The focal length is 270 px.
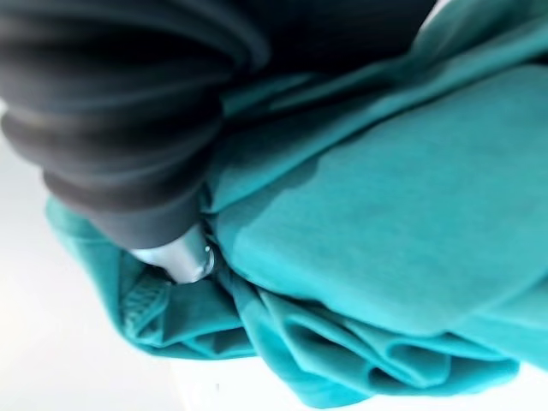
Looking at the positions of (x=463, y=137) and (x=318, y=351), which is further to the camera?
(x=318, y=351)

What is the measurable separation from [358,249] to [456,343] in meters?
0.04

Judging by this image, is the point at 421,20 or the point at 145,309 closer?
the point at 421,20

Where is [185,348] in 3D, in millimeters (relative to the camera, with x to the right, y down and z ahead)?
(-29, 50, 103)

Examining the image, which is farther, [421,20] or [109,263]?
[109,263]

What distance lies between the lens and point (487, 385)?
80mm

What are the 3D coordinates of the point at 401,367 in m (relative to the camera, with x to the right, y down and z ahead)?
(0.039, 0.042, 0.076)

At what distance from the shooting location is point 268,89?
0.07 m

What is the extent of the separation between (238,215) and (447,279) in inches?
2.21

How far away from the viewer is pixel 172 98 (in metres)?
0.05

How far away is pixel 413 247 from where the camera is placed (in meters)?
0.07

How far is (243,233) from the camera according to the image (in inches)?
3.11

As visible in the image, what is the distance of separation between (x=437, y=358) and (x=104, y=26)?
108 mm

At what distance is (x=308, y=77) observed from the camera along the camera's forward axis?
2.76 inches

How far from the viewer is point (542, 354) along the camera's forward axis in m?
0.06

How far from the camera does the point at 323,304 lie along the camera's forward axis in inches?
3.26

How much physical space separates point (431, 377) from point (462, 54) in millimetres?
83

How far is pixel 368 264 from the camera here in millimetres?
73

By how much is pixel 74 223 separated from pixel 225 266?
0.155 feet

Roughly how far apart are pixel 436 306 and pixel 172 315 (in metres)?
0.08

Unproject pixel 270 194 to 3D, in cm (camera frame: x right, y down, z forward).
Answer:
(0.3, -0.7, 7.5)
